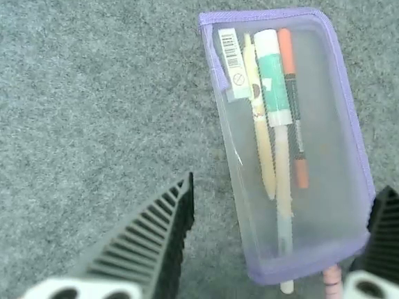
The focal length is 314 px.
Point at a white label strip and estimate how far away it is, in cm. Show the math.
Location: (234, 70)
Edges: (225, 29), (243, 98)
Size in the image = √((243 − 225)² + (98 − 29)²) = 71 px
True size ≈ 6.1 cm
Distance from the camera = focal length × true size / size in the image = 314 × 6.1 / 71 = 27.0 cm
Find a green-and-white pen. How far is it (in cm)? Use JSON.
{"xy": [274, 83], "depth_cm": 27.4}
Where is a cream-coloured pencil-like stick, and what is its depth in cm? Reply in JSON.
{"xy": [261, 142], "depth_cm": 27.2}
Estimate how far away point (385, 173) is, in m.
0.301
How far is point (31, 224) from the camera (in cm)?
22.7
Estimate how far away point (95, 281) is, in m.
0.076
